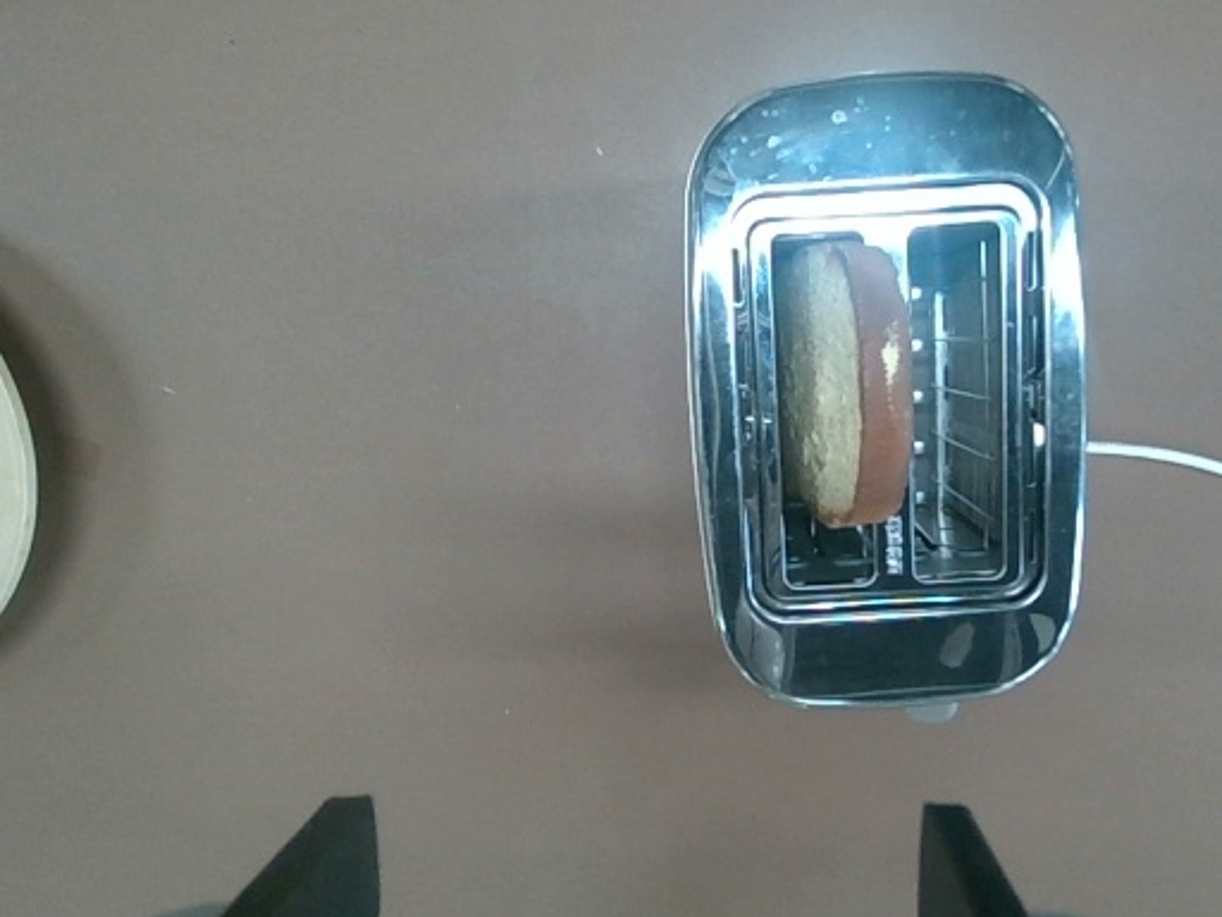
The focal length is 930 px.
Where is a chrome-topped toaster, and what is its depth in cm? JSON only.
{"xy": [905, 650], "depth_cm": 37.2}
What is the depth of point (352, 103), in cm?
52.0
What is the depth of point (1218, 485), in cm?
54.4
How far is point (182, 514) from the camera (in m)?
0.56
